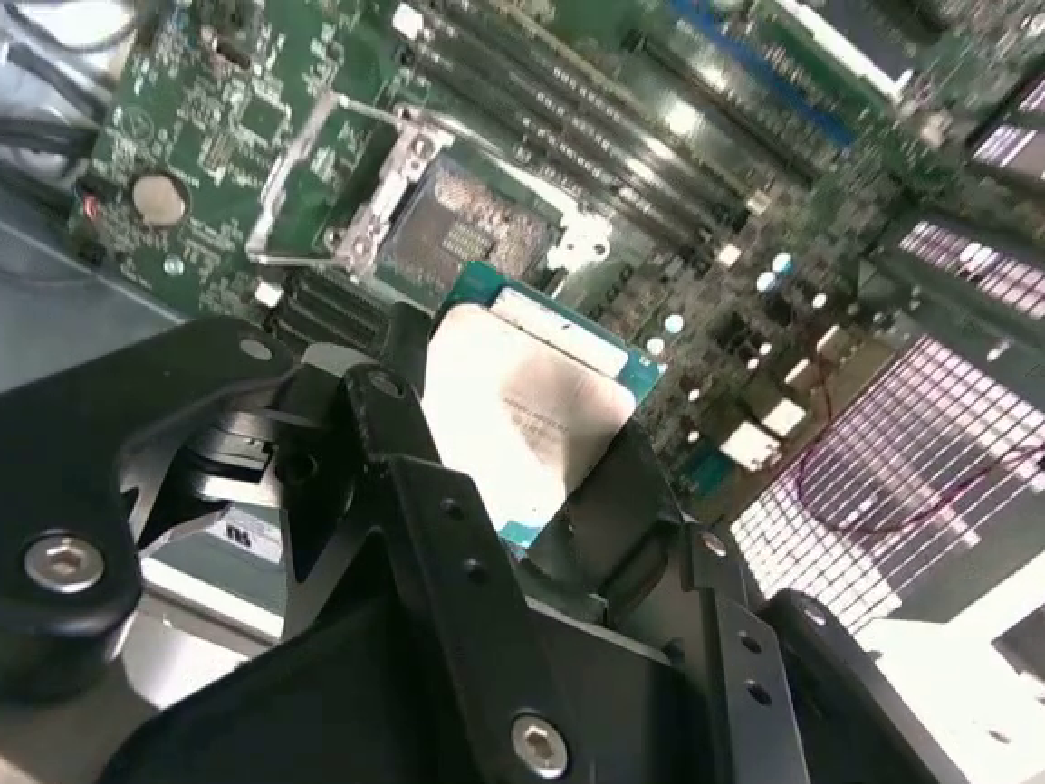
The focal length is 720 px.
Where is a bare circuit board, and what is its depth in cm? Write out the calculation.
Pixel: (690, 167)
Edges: (84, 247), (870, 247)
Apparent size = 870 - 84 = 786 px
True size ≈ 33.1 cm
Depth = focal length * true size / apparent size = 720 * 33.1 / 786 = 30.3 cm
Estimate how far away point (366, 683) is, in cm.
7.1
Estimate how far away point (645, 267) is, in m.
0.30
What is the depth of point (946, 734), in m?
0.48
